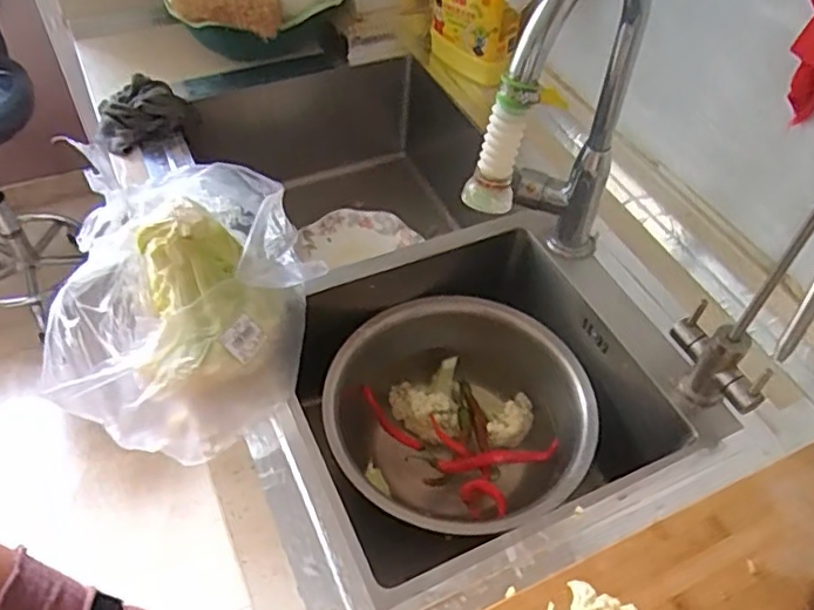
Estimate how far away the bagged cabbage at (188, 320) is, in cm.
63.2
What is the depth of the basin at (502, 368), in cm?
77.6
